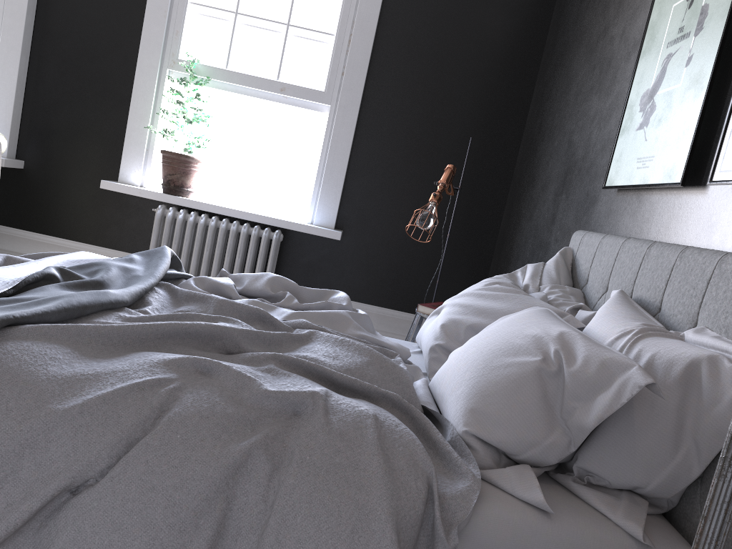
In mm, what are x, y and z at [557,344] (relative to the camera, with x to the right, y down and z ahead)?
(519, 156, 1712)

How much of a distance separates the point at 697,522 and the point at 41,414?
1627mm

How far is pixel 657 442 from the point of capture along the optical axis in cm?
162

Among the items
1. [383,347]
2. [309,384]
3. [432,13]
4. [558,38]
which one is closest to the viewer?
[309,384]

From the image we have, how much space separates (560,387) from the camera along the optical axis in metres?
1.69

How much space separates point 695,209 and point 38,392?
2200 mm

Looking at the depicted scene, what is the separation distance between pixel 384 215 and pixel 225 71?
1.76 metres

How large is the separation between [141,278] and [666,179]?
208 cm

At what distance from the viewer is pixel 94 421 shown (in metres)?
1.45

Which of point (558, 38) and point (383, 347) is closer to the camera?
point (383, 347)

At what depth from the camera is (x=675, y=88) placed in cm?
257

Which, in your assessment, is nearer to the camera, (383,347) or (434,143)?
(383,347)

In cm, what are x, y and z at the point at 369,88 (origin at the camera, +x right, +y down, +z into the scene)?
(3, -166, 531)

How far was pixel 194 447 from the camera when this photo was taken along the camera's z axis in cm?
145

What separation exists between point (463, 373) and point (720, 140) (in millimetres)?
1205

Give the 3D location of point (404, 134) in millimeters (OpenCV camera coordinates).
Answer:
(329, -1295, 5359)

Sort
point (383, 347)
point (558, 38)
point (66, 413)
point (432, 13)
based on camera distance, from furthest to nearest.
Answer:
point (432, 13) > point (558, 38) > point (383, 347) > point (66, 413)

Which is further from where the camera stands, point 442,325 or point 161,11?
point 161,11

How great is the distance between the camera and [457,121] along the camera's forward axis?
534 centimetres

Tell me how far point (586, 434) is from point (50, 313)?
1.49m

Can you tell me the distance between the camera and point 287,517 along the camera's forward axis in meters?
1.38

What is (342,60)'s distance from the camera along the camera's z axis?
5.17 metres

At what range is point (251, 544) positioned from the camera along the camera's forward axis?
1390mm
